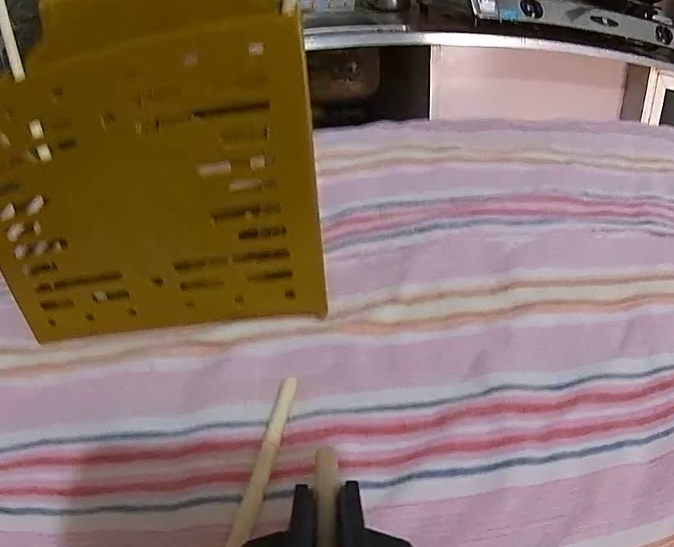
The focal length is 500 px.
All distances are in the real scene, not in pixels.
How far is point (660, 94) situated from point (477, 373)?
125.3 centimetres

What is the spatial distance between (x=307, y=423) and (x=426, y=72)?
0.930m

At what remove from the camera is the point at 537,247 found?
0.824 ft

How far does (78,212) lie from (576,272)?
0.234 meters

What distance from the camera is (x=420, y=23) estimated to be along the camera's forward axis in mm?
970

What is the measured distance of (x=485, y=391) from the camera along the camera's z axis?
177mm

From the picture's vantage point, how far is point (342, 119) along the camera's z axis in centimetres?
109.8

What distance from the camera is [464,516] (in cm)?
13.7

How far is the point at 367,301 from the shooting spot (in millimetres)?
223

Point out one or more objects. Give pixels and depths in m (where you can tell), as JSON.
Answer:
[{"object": "yellow perforated utensil holder", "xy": [153, 185], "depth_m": 0.183}, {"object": "wooden stick", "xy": [325, 472]}, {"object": "wooden spoon", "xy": [264, 467], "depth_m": 0.156}]

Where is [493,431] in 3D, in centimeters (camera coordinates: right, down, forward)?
(5.6, 5.4, 16.3)

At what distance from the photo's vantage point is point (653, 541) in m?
0.121

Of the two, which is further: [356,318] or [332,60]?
[332,60]

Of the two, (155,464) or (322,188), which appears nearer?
(155,464)

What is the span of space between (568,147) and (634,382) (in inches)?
9.49

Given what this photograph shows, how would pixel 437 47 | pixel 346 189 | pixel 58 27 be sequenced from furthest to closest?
pixel 437 47 → pixel 346 189 → pixel 58 27

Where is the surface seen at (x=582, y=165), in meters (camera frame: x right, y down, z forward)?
(0.182, -0.088, 0.333)

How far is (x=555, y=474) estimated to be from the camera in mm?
146
